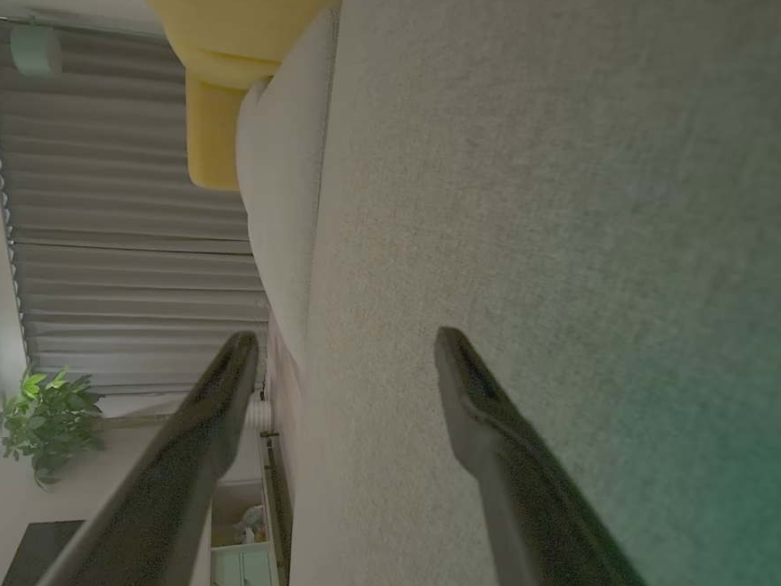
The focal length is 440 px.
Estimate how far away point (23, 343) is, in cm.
349.3
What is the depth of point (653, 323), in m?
0.093
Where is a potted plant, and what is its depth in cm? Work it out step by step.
Location: (48, 421)
Endpoints: (48, 381), (54, 482)
Size in the image = sqrt((54 - 48)**2 + (482 - 381)**2) = 101 px
Physical size ~ 69.9 cm
Distance = focal length * physical size / size in the image = 440 * 69.9 / 101 = 304.5 cm
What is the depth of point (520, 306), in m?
0.129
